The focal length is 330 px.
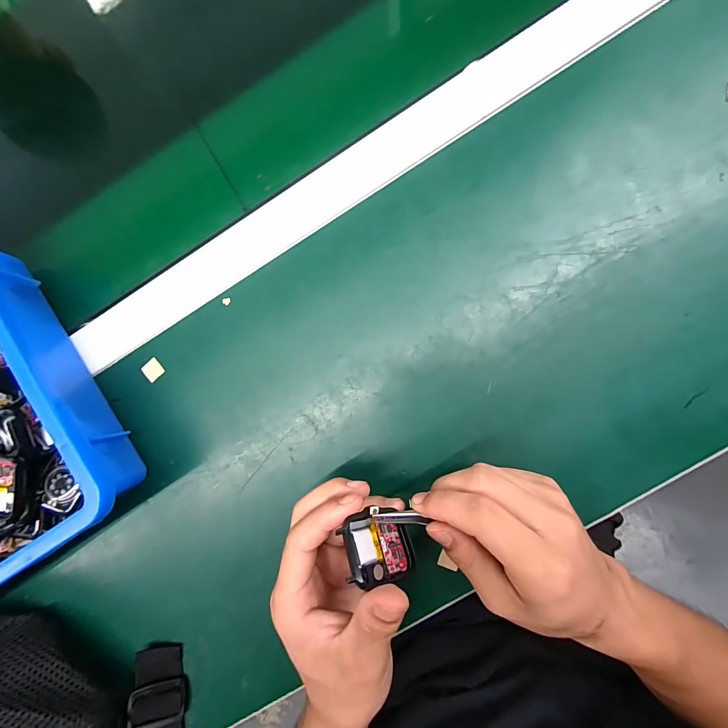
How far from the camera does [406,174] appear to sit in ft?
0.858

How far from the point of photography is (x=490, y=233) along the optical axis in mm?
253

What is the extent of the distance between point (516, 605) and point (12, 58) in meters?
1.082

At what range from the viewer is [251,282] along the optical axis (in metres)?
0.273

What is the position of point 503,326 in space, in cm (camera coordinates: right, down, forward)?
(10.6, -2.8, 25.1)

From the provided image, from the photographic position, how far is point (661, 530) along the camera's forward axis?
0.884m

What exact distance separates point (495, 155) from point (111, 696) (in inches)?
19.77

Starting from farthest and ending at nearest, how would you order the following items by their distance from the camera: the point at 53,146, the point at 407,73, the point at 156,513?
1. the point at 53,146
2. the point at 407,73
3. the point at 156,513

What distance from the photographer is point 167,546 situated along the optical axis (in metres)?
0.272

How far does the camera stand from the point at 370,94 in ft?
0.991

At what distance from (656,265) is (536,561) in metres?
0.228

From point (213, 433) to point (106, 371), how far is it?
0.359 ft

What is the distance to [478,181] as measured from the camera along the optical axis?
256 mm

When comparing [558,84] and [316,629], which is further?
[558,84]

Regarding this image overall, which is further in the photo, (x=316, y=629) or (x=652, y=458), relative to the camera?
(x=652, y=458)

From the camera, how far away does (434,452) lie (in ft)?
0.832

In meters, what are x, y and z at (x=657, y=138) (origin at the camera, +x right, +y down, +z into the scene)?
(0.219, -0.168, 0.246)

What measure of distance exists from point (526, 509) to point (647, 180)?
254 mm

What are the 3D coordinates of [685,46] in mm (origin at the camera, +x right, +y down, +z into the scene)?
(238, -235, 244)

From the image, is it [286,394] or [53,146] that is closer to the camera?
[286,394]

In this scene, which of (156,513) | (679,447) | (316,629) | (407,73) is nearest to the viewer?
(316,629)

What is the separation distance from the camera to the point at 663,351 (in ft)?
0.795

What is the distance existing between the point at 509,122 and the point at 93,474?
1.281ft
